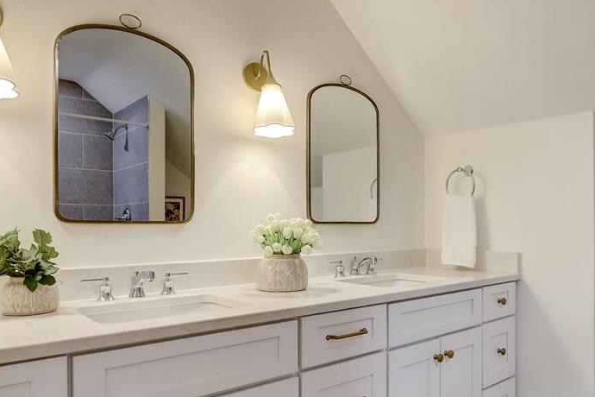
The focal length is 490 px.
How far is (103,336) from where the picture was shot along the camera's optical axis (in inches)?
46.1

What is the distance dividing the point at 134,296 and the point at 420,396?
1118 mm

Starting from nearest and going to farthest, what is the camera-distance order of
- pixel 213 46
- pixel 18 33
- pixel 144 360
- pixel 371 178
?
pixel 144 360
pixel 18 33
pixel 213 46
pixel 371 178

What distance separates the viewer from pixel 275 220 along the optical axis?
1.95 metres

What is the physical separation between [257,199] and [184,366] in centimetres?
97

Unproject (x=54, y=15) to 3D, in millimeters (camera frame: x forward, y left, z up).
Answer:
(1712, 791, 602)

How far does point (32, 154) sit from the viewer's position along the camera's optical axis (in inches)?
65.2

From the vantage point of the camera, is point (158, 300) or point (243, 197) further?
point (243, 197)

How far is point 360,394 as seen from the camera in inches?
64.5

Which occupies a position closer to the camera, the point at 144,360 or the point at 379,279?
the point at 144,360

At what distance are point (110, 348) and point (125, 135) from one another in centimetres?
87

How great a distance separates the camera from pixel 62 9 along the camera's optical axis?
1.73 m

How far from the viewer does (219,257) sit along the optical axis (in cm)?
202

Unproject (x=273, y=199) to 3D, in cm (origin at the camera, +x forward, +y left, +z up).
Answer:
(221, 10, -1)

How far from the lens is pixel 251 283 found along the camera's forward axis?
2.06 metres

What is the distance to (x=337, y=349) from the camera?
159 cm

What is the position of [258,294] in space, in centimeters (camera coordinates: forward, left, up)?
(181, 14, -36)

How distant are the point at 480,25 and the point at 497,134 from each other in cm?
59

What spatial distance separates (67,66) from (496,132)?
1928mm

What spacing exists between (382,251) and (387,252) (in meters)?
0.03

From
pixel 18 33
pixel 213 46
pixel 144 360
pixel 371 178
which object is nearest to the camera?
pixel 144 360

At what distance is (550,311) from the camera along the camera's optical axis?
7.16 feet

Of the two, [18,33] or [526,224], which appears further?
[526,224]
